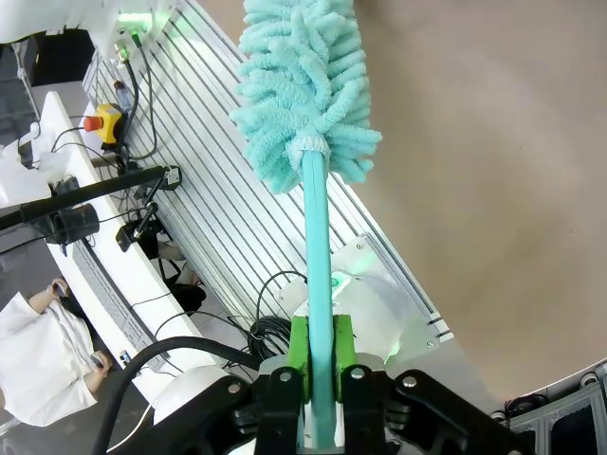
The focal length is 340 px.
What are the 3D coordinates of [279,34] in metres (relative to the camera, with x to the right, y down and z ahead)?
(-0.011, -0.098, 0.148)

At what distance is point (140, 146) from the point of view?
2.443ft

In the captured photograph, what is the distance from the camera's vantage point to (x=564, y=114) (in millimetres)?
245

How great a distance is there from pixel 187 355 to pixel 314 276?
0.736 m

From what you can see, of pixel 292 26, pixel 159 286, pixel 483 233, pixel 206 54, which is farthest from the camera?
pixel 159 286

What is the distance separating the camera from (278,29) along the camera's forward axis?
0.482 feet

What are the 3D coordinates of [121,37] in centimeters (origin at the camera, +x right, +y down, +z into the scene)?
(-38.5, -42.2, 57.3)

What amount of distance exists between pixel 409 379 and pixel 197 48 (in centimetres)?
67.4

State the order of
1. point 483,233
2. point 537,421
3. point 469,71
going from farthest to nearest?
point 537,421
point 483,233
point 469,71

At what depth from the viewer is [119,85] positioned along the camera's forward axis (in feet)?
2.300

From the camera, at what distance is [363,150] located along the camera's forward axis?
0.152m

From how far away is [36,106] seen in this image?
2.599m

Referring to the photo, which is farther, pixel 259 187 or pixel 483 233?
pixel 259 187

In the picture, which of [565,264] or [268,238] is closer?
[565,264]

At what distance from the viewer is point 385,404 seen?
0.100 m

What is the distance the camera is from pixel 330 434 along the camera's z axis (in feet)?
0.391

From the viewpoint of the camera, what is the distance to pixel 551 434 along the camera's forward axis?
0.974 m

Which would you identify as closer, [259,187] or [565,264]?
[565,264]

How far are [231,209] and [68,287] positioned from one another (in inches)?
34.93

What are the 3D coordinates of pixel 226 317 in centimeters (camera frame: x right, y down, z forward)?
(-18.2, 19.7, 79.4)

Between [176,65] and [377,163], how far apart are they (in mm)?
504

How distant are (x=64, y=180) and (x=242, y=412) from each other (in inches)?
37.57

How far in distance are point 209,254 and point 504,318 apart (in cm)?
60.1
